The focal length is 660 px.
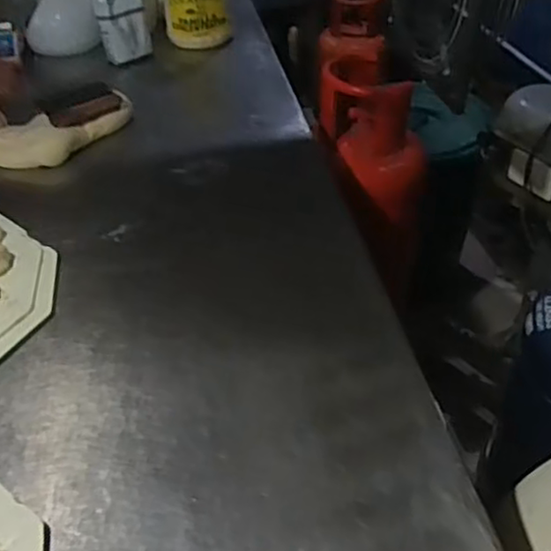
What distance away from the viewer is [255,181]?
3.618 feet

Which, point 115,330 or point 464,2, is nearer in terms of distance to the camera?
point 115,330

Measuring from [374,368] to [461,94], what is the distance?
471 millimetres

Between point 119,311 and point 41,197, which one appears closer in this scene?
point 119,311

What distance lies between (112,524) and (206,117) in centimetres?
84.3

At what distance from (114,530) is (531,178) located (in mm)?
1035

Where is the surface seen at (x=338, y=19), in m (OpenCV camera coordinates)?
(0.235, -0.938, 2.471)

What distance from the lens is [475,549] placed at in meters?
0.60

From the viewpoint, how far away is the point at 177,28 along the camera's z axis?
1.41 metres

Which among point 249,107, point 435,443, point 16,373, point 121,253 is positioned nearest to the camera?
point 435,443

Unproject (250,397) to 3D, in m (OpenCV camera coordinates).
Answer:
(-0.028, 0.139, 0.743)

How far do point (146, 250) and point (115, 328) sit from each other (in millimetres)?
158

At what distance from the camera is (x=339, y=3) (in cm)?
246.0

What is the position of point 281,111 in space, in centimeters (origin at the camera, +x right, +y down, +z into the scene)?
(1.2, -30.8, 125.7)

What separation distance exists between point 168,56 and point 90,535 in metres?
1.14

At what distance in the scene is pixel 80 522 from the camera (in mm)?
644

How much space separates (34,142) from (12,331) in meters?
0.46

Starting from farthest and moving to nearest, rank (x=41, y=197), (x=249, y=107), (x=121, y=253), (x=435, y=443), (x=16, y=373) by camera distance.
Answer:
1. (x=249, y=107)
2. (x=41, y=197)
3. (x=121, y=253)
4. (x=16, y=373)
5. (x=435, y=443)

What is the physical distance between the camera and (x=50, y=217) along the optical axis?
1.00 meters

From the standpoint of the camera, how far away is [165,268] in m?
0.93

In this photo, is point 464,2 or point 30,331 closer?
point 30,331

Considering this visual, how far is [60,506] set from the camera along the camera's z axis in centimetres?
65.7

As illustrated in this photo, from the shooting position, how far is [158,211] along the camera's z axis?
1.05 metres
